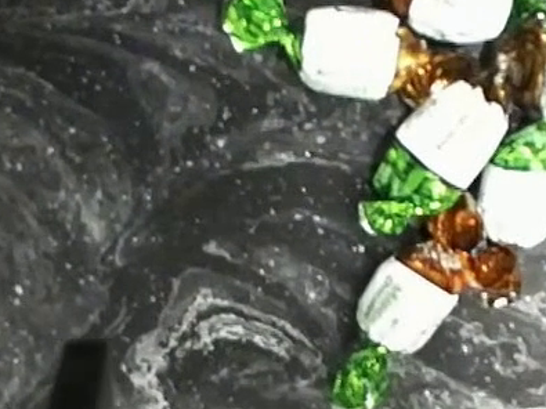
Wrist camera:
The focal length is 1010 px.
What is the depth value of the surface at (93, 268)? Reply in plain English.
It's about 0.262 metres away.
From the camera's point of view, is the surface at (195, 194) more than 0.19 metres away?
yes
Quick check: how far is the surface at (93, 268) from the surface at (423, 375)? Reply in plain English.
About 0.094 metres.
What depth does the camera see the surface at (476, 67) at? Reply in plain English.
That's 0.246 metres.
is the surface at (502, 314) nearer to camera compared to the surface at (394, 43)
no
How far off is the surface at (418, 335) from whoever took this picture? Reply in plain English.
Roughly 0.260 metres.
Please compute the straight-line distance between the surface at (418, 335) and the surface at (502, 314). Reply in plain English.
Approximately 0.028 metres.
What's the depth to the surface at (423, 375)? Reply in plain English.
Depth: 0.278 metres.
